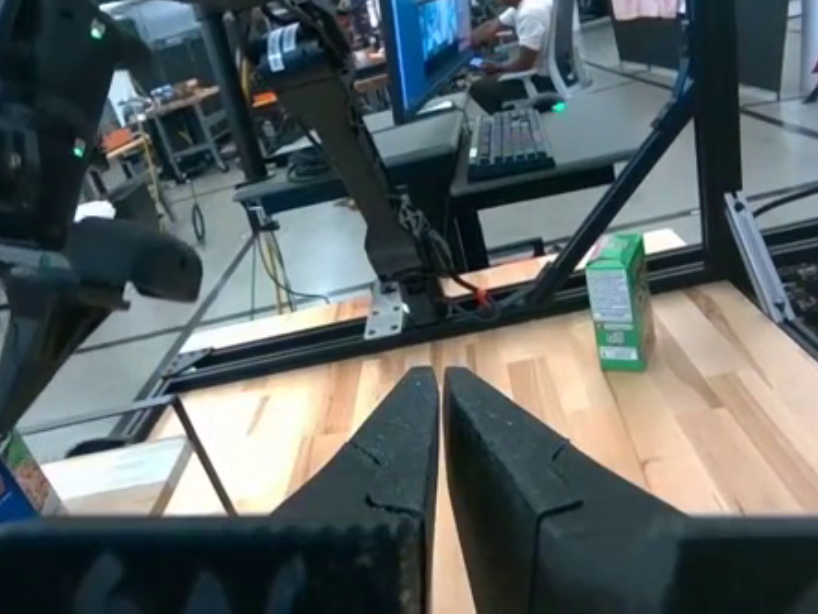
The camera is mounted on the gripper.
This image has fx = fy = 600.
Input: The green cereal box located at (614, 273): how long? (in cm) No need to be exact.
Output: approximately 13 cm
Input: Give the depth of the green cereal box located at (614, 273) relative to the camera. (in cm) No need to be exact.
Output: approximately 56 cm
